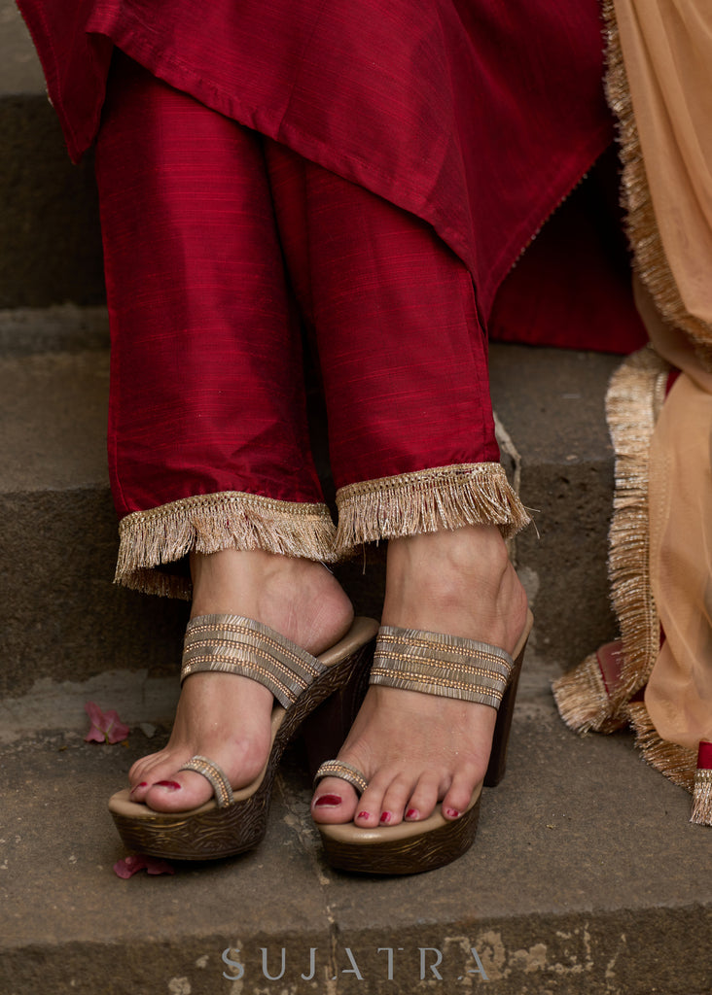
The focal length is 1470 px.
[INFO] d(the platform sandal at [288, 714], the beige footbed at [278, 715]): 0.4 inches.
